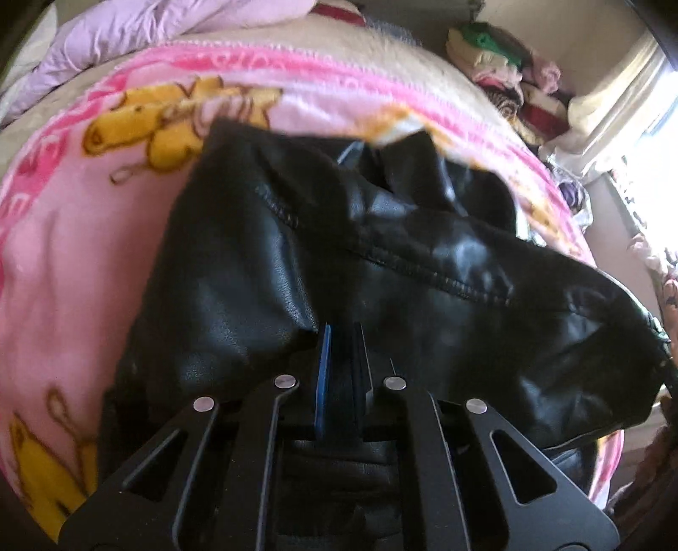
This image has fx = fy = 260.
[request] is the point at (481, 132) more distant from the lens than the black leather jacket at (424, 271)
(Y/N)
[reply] Y
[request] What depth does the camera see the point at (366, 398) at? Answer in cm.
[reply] 7.3
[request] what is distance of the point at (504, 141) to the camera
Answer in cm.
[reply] 50.4
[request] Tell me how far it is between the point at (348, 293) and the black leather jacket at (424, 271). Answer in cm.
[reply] 5.1
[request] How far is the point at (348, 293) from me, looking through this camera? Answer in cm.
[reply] 13.1
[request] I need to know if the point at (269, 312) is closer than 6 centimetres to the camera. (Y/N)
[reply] N
